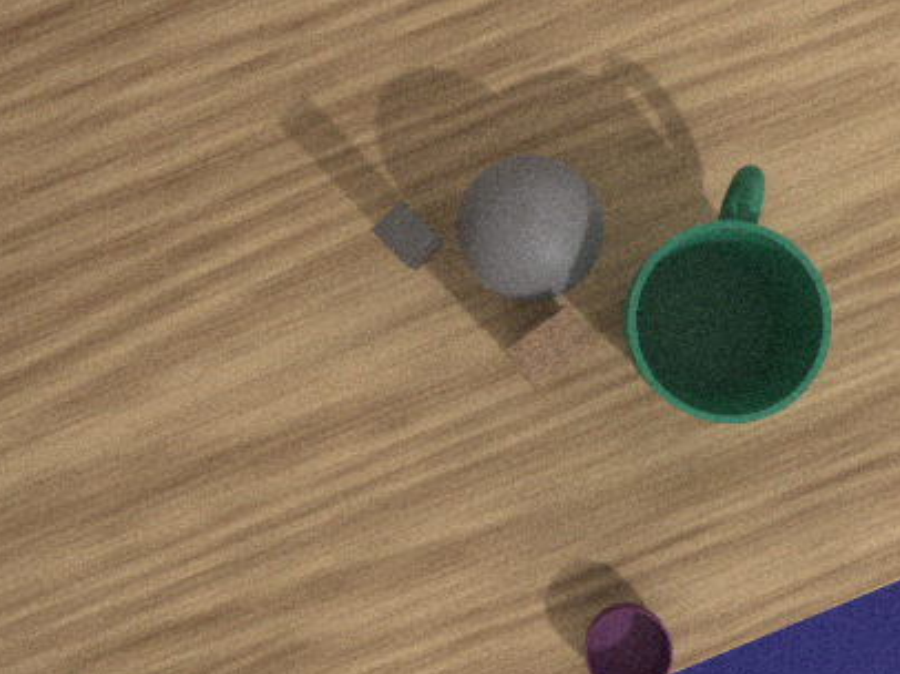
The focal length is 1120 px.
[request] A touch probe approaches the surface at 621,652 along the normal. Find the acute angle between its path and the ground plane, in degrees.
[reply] 90
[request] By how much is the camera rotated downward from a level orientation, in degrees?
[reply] 86
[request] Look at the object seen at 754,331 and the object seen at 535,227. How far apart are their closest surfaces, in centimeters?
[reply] 1.8
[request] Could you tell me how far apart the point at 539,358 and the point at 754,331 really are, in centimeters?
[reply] 11.5
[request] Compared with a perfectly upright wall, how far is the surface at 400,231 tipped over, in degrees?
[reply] 90
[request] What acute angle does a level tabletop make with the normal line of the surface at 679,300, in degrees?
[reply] 90
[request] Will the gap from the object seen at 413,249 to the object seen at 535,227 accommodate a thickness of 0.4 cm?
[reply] yes
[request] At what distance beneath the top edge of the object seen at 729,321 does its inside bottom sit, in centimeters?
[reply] 7.3
